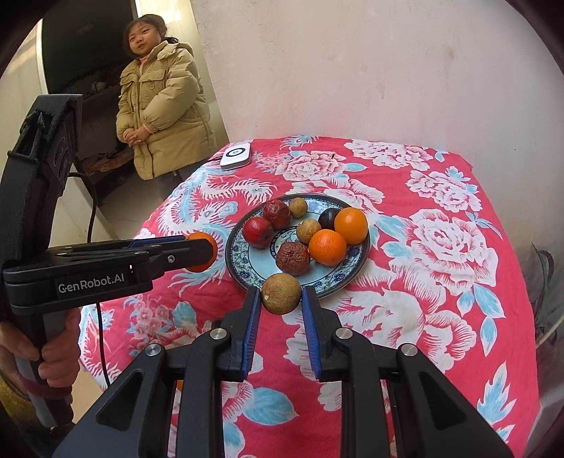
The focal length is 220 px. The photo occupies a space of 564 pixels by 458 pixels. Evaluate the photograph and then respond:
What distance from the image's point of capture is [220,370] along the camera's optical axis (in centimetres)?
6.4

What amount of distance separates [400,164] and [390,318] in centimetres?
28.3

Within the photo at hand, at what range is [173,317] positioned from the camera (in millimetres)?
190

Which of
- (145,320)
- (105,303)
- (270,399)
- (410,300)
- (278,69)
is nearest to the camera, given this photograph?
(270,399)

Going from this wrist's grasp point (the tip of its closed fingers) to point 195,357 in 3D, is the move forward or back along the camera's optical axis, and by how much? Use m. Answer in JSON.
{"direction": "back", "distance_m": 0.067}

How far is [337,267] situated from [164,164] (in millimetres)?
807

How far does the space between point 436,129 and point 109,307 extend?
63.3cm

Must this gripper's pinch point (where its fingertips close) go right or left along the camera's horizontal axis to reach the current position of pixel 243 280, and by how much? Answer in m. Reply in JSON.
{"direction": "left", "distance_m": 0.038}

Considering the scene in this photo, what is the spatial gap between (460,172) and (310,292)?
1.264 ft

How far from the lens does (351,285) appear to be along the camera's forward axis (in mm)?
185

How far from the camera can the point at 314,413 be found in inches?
4.51

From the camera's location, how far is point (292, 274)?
0.19 metres

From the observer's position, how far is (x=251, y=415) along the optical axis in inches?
4.63

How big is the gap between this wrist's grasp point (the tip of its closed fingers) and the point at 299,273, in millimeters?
63

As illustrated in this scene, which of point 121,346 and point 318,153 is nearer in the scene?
point 121,346

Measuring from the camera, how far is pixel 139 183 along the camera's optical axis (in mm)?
2024

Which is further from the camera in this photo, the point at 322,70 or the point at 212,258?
the point at 322,70

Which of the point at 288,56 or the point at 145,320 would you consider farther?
the point at 288,56

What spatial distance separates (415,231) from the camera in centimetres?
21.1

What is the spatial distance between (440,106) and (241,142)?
464 mm

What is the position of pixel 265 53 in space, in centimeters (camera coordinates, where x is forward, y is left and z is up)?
(32.3, 3.5, 37.5)

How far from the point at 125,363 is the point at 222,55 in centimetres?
56.9

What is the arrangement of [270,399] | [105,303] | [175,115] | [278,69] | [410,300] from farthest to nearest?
[175,115] > [278,69] > [105,303] > [410,300] > [270,399]

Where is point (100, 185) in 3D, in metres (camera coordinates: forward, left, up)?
(1.982, 2.333, 0.662)

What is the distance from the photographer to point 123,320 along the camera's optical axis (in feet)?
0.63

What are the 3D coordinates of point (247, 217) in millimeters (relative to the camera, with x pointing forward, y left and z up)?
(258, 42, 24)

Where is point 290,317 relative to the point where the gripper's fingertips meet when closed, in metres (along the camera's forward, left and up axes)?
(0.046, -0.006, -0.031)
